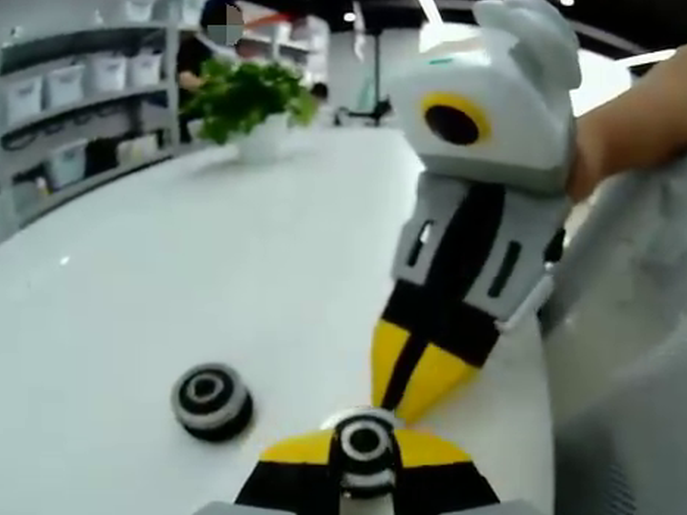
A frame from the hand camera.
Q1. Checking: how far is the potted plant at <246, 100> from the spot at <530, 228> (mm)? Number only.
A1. 746

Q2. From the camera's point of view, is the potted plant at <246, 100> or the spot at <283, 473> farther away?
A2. potted plant at <246, 100>

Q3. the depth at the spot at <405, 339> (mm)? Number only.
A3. 138

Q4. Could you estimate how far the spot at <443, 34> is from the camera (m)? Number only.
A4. 4.050

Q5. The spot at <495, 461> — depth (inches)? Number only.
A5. 4.5

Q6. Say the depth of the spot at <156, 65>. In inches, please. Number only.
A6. 67.8

